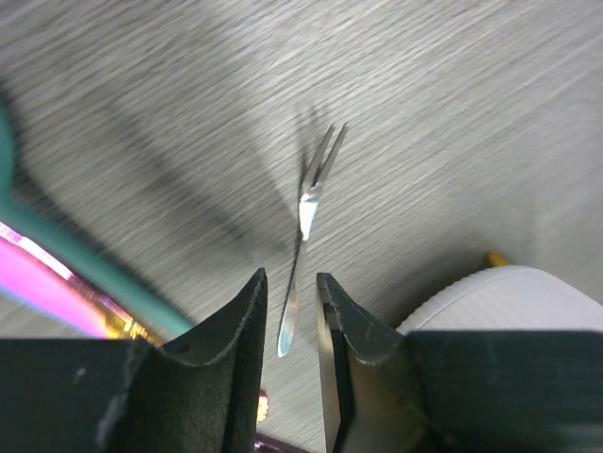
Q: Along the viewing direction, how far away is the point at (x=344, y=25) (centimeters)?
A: 11.9
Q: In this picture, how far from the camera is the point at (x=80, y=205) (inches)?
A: 4.6
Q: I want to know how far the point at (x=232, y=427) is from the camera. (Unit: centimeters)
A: 6.4
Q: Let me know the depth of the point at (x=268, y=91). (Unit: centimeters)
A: 12.1
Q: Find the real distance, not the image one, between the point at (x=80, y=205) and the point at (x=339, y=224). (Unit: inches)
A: 3.9
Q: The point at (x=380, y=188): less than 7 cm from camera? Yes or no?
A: No.
